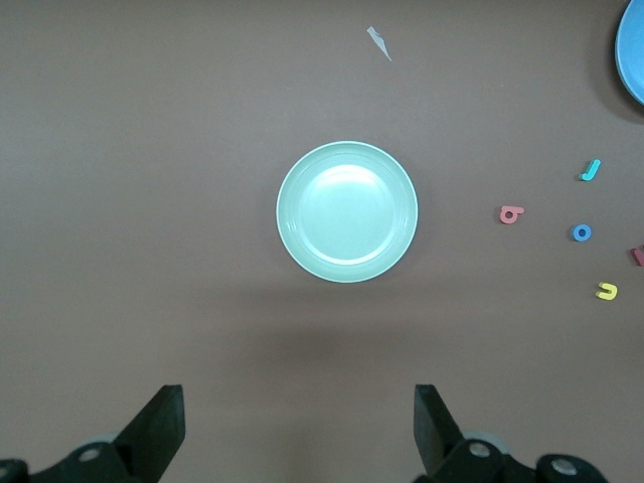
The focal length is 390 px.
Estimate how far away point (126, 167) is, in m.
0.57
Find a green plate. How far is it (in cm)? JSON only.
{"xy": [347, 211], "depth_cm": 56.6}
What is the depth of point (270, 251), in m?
0.58
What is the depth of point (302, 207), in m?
0.56
